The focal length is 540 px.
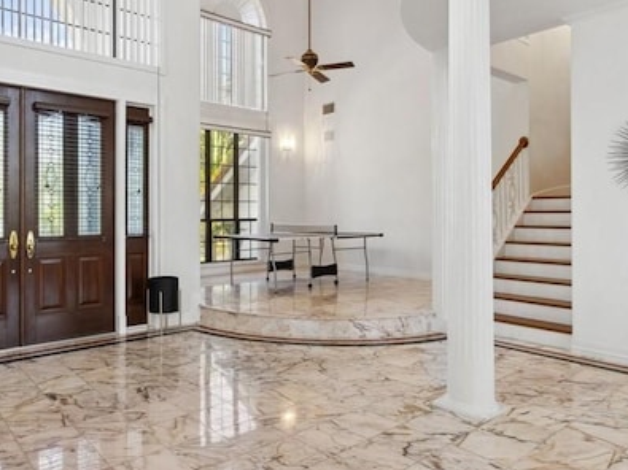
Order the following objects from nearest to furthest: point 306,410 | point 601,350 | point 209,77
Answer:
point 306,410 → point 601,350 → point 209,77

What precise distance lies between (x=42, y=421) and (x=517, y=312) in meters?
4.74

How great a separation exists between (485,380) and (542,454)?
0.68 metres

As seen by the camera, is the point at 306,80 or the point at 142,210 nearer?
the point at 142,210

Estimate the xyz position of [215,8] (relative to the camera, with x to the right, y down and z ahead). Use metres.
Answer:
(-1.76, -4.01, 9.41)

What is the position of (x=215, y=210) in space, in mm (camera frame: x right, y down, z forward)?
(-1776, -439, 9481)

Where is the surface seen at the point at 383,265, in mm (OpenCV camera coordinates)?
(1134, 520, 9271)

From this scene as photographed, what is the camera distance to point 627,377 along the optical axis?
456 cm

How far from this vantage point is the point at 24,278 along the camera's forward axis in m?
4.75

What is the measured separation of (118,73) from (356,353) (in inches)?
143

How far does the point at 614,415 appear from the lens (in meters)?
3.71

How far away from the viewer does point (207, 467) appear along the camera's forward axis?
2.71m

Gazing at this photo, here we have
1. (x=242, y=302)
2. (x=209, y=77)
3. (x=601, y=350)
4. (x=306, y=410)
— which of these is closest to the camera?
(x=306, y=410)

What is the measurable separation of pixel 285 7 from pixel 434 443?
911 cm

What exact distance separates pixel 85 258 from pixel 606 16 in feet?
17.1

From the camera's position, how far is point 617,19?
4.89m

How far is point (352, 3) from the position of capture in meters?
9.82

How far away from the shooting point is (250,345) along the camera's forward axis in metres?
5.26

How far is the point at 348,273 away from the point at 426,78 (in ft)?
11.2

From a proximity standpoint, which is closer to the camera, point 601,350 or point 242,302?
point 601,350

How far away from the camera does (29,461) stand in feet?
8.75

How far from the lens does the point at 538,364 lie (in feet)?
16.0

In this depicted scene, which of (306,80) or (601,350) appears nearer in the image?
(601,350)
